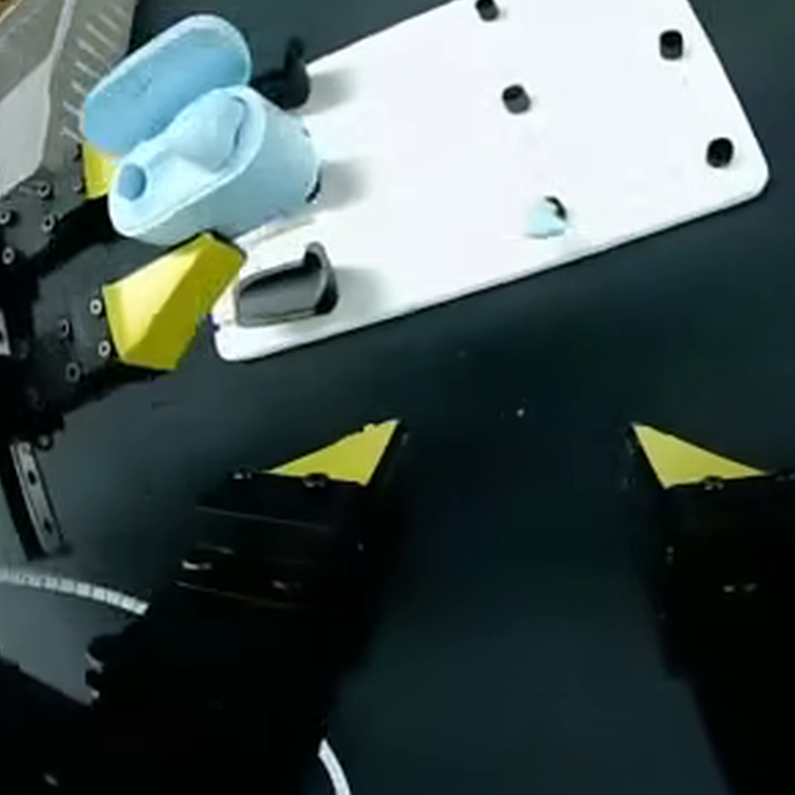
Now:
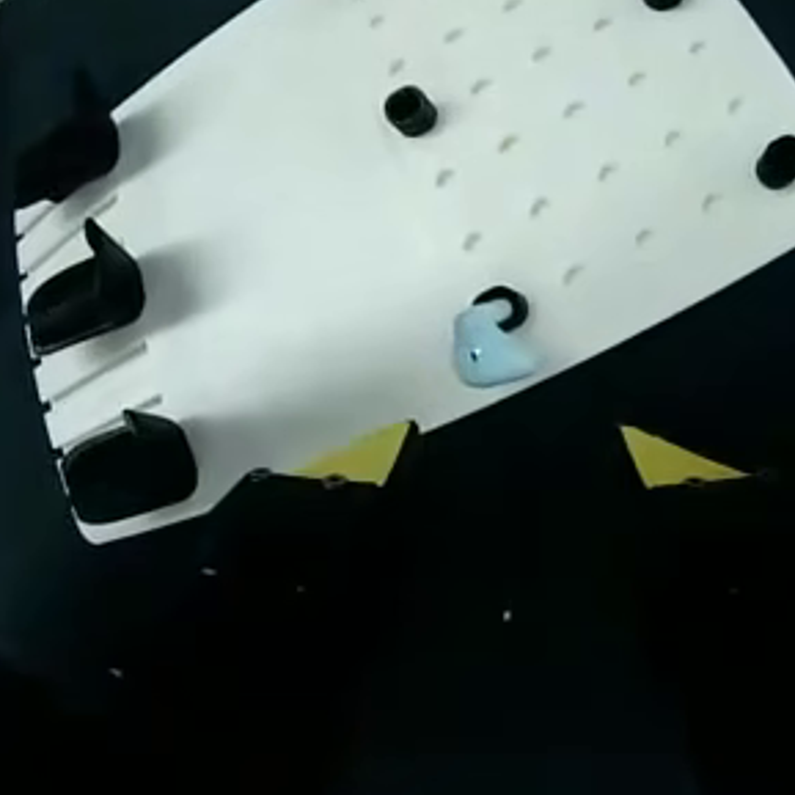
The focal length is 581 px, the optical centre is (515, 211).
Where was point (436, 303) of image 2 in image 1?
[516, 202]
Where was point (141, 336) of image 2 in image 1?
[311, 213]
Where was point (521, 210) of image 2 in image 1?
[571, 159]
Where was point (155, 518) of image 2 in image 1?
[294, 330]
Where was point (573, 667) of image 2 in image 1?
[556, 455]
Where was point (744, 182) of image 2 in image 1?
[697, 161]
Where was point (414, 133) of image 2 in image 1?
[516, 111]
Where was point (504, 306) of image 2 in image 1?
[554, 206]
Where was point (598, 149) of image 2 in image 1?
[618, 134]
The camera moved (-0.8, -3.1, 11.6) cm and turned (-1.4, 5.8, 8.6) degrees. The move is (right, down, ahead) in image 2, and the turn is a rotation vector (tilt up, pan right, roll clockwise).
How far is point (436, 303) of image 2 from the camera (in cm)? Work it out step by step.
In image 1: (516, 202)
Lens distortion: small
With the camera's turn undone = (516, 202) rotated by (1.4, -5.8, -8.6) degrees = (455, 192)
Shift in y = 192 - 303 = -111 px
Pixels from centre = 192 - 211 = -19 px
Depth = (focal length × move down - pixels from centre × move ahead) / shift = (581 × (-3.1) - (-19) × 11.6) / (-111) = (-1801.1 - (-220.4)) / (-111) = -1580.7 / (-111) = 14.2 cm
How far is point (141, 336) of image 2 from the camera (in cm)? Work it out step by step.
In image 1: (311, 213)
Lens distortion: too large to triangulate
Estimated depth ≈ 16.8 cm
